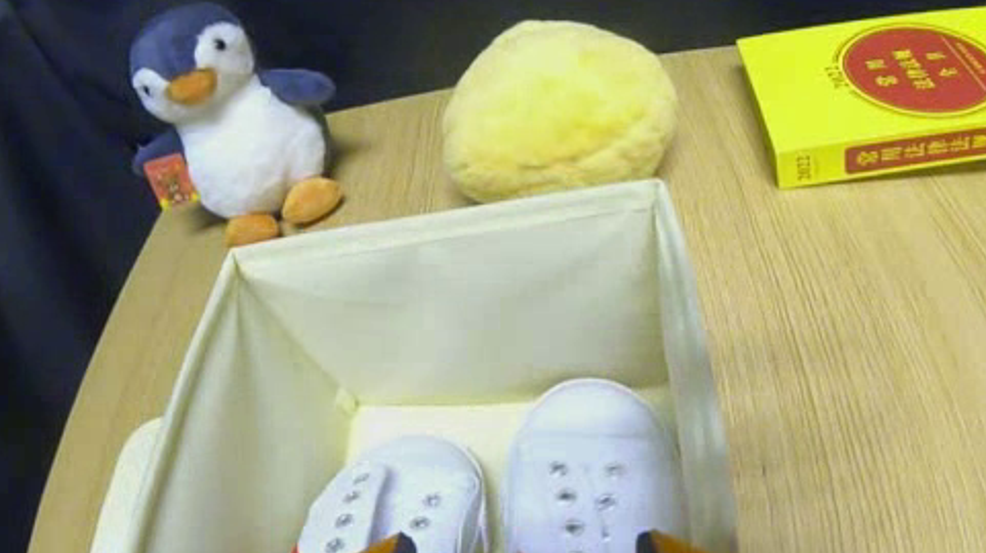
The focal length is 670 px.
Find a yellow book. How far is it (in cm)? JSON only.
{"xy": [915, 91], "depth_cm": 41.8}
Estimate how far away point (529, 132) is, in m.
0.407
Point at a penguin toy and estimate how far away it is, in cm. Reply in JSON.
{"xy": [249, 138], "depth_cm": 47.9}
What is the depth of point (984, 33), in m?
0.432
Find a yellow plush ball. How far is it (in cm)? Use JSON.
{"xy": [558, 111], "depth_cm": 40.4}
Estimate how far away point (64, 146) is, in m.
0.758
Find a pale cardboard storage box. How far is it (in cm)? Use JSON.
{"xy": [386, 326], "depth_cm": 30.7}
